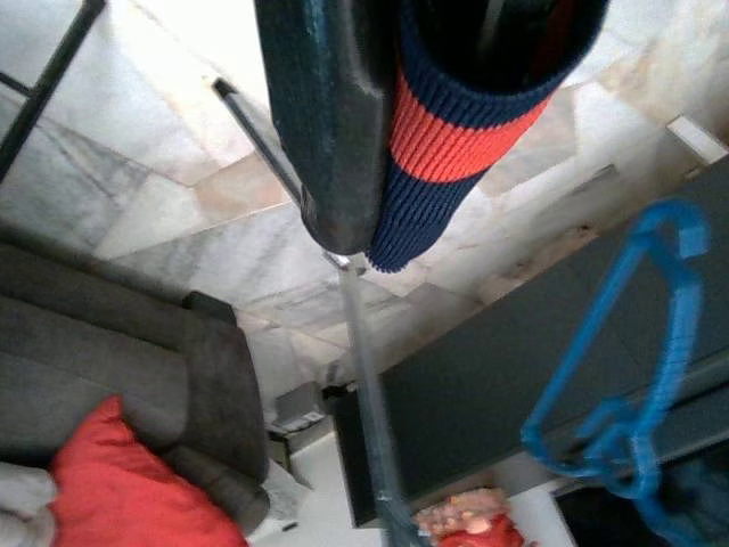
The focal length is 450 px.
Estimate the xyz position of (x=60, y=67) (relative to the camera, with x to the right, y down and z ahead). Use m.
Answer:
(-0.377, -0.263, 0.567)

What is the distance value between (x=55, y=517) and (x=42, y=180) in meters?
0.558

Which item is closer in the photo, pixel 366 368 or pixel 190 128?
pixel 366 368

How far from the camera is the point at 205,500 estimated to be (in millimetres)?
739

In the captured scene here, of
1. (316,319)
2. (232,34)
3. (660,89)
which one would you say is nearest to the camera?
(232,34)

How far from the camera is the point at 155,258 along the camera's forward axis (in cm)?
97.0

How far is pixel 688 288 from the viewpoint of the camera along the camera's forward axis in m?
0.225

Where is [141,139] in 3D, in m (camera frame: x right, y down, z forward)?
(-0.385, -0.241, 0.792)

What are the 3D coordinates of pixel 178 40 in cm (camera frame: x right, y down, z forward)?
(-28.4, -36.6, 69.8)

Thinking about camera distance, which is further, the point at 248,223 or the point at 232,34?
the point at 248,223

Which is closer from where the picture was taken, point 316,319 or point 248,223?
point 248,223

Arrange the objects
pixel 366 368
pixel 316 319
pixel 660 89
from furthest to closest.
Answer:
pixel 316 319 → pixel 660 89 → pixel 366 368

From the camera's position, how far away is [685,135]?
3.125 ft

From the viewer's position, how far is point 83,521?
71.1 centimetres

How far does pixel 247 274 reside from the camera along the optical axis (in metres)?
1.069

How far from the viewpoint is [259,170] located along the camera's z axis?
882 mm

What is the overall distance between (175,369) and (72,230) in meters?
0.342

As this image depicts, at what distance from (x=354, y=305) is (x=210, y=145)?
439 mm

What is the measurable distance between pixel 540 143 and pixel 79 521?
1.092 m

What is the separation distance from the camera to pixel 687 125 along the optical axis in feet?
3.125

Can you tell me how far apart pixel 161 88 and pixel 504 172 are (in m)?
0.697

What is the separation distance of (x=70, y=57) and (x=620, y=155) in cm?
106.6

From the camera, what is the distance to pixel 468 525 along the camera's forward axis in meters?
0.985
